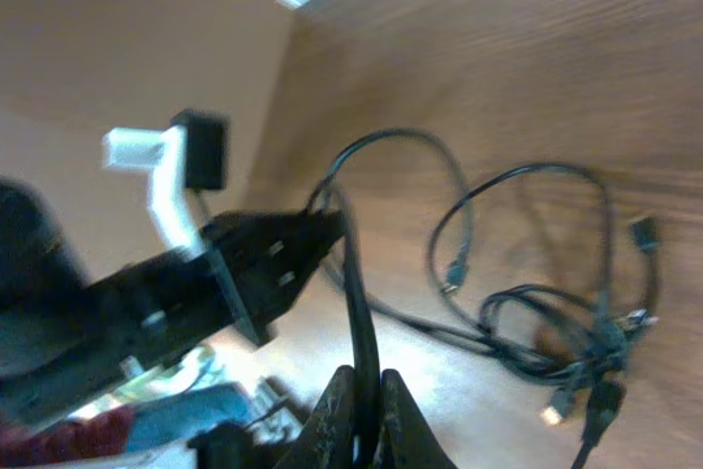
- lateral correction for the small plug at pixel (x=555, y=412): right
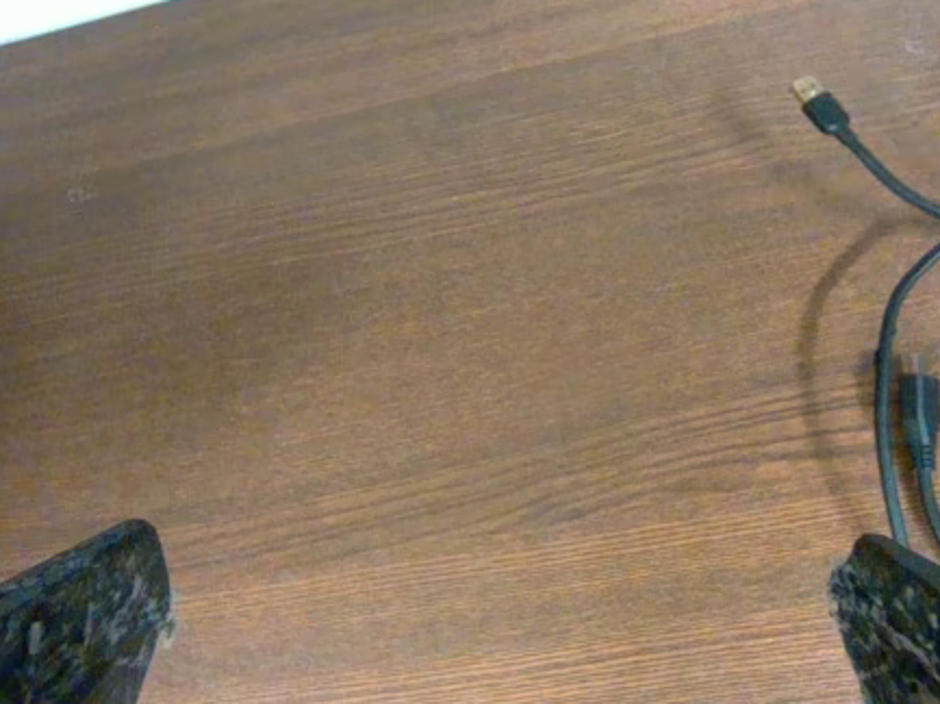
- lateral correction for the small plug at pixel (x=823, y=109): right
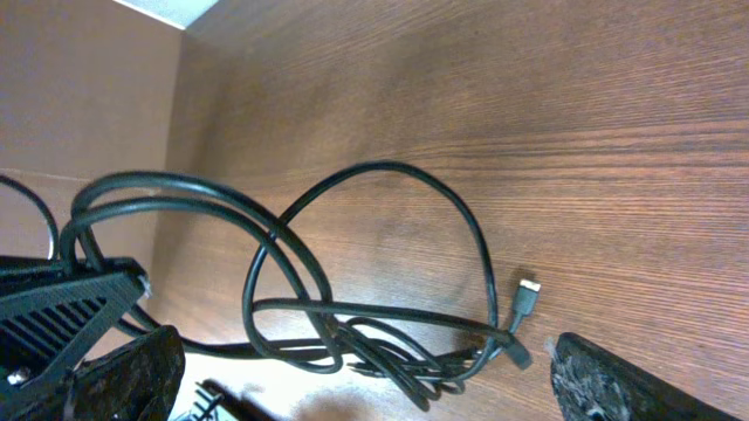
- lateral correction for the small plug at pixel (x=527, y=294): right
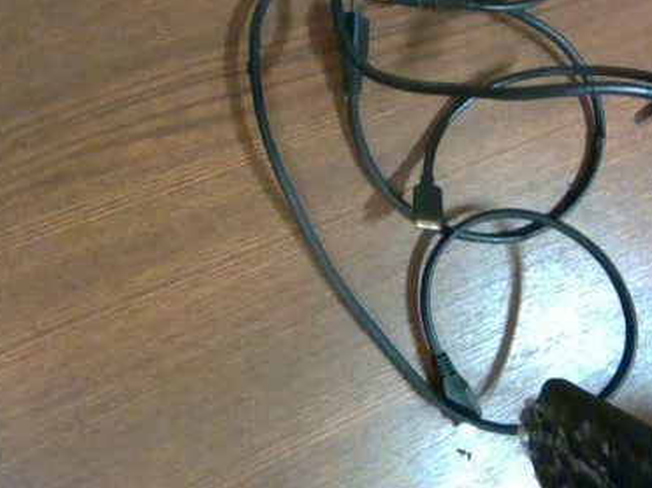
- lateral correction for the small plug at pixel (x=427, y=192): right
